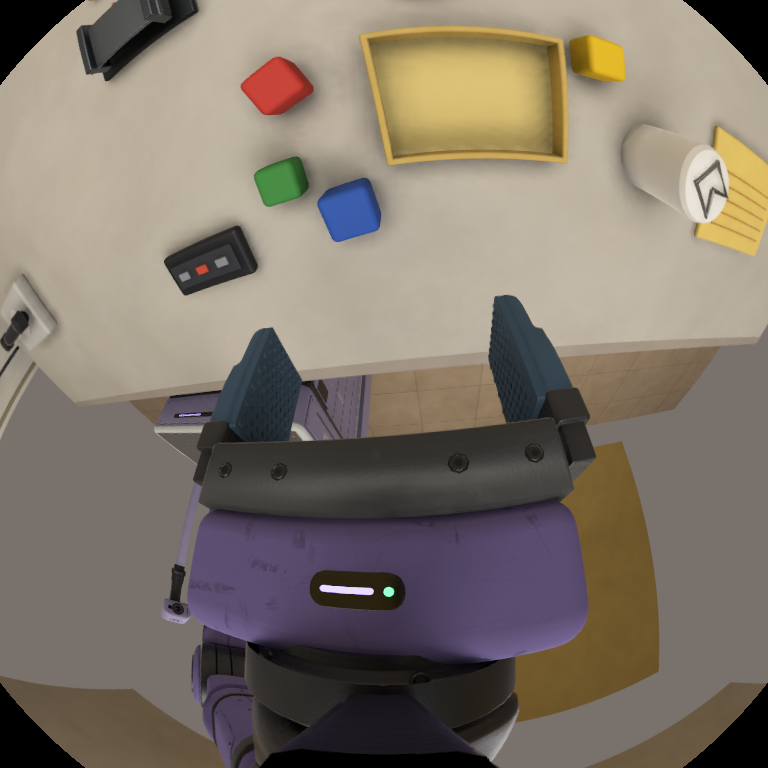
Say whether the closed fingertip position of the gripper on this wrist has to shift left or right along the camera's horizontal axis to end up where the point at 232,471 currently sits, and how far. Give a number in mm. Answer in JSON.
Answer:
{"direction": "left", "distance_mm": 42}

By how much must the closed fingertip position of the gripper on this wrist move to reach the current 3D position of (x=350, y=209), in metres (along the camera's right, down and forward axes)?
(-0.037, -0.172, 0.150)

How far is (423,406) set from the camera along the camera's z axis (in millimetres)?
2237

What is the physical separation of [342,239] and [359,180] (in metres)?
0.08

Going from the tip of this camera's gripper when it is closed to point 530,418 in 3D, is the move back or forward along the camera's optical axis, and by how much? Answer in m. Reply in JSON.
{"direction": "back", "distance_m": 0.046}

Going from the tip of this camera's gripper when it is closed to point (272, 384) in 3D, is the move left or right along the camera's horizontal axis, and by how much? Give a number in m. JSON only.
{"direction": "left", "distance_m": 0.048}

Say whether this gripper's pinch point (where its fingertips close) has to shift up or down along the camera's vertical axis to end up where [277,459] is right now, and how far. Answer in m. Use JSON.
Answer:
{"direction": "down", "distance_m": 0.038}

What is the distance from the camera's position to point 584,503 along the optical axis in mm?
2510

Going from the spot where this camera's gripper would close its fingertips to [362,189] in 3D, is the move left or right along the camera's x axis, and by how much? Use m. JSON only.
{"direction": "left", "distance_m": 0.023}

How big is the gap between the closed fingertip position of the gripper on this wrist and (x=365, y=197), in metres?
0.23

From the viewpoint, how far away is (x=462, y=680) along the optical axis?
0.100 ft

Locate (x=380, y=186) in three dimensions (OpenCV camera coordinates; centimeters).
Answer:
(-0.4, -24.5, 30.7)

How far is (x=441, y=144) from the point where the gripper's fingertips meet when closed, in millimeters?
294

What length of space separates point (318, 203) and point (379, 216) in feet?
0.24

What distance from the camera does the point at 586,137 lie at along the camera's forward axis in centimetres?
21.2

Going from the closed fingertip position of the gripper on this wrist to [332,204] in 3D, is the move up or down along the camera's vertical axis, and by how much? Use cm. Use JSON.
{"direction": "up", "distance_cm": 17.7}

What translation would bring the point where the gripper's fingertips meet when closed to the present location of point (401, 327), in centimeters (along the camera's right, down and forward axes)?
(2.9, -7.7, 36.1)

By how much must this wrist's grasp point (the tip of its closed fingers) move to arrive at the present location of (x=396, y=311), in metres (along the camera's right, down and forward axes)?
(0.020, -0.099, 0.335)

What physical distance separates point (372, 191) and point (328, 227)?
0.228 feet

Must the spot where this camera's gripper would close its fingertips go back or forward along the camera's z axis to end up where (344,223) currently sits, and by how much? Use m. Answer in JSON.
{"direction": "forward", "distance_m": 0.164}
